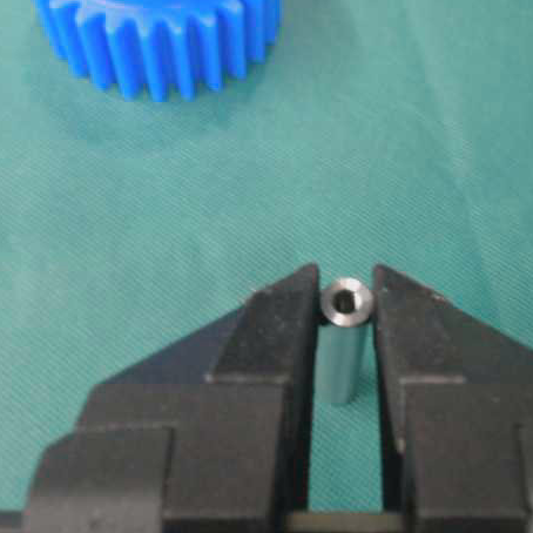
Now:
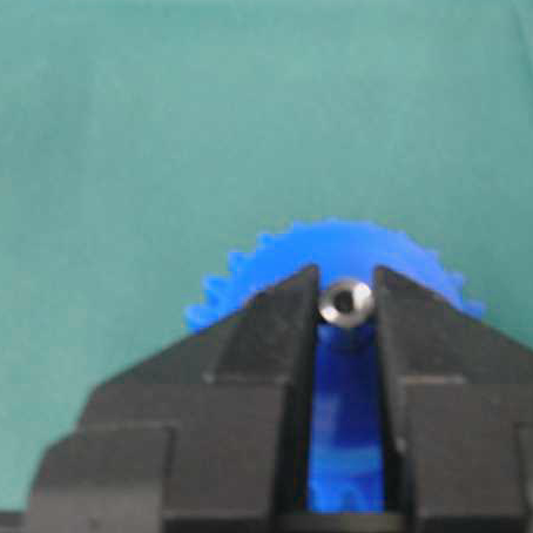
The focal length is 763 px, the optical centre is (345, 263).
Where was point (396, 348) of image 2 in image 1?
on the gripper
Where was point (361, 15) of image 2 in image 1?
out of view
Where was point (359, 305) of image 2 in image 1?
moved
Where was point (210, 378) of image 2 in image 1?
on the gripper
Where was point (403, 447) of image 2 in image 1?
on the gripper
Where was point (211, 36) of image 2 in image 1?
out of view
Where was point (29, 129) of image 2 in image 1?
out of view
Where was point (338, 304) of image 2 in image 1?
moved
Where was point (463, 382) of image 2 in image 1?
on the gripper
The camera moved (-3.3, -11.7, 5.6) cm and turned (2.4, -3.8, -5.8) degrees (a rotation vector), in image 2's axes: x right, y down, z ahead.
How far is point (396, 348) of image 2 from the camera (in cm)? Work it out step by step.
Same point in image 1: it moves with the camera, so can't triangulate
Depth by eye ≈ 10.7 cm
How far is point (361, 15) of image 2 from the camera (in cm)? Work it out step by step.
Same point in image 1: out of view, so can't triangulate
Depth by eye ≈ 29.2 cm
